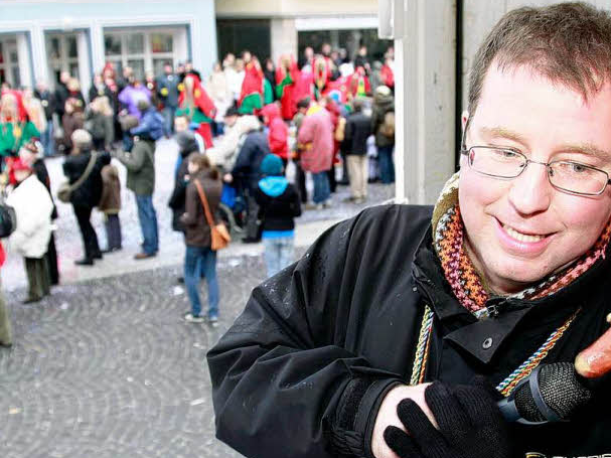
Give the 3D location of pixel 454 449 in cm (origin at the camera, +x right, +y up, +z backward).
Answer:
(24, -35, -118)

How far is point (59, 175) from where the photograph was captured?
48.8ft

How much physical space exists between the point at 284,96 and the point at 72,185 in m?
10.0

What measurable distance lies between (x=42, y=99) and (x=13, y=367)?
1069 centimetres

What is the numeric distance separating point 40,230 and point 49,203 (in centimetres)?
30

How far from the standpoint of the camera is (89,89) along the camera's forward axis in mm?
18040

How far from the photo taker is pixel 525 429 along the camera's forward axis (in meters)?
1.39

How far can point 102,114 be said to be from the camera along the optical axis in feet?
42.6

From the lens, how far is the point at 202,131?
13.8m

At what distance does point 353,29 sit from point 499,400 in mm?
26160

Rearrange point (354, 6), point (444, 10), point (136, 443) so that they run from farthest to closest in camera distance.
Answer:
1. point (354, 6)
2. point (136, 443)
3. point (444, 10)

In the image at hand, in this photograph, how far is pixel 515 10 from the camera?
1.46 meters

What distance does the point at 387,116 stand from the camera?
12.2 m

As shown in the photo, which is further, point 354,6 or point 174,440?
point 354,6

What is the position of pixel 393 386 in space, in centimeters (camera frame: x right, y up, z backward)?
(16, -28, -135)

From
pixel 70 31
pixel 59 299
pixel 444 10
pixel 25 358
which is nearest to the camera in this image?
pixel 444 10

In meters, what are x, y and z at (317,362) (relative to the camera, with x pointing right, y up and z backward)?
(0.02, -0.26, -1.46)

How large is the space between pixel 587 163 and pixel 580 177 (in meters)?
0.03

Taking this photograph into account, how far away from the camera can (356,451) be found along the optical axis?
4.37 ft

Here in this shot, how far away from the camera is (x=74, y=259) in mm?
9743

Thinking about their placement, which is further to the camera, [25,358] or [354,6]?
[354,6]

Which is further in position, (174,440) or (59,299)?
(59,299)

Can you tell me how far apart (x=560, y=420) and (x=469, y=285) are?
15.0 inches
